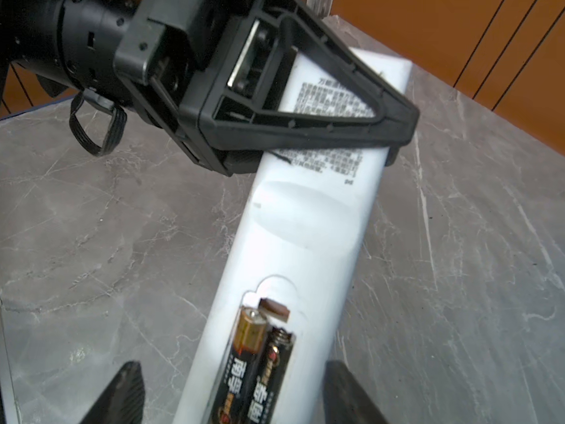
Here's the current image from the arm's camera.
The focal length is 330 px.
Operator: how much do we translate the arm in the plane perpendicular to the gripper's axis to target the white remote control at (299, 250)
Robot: Translate 25 millimeters right and 10 millimeters up.
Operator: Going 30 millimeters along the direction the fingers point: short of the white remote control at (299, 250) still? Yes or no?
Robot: yes
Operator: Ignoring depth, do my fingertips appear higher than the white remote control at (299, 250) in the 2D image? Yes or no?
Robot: No.
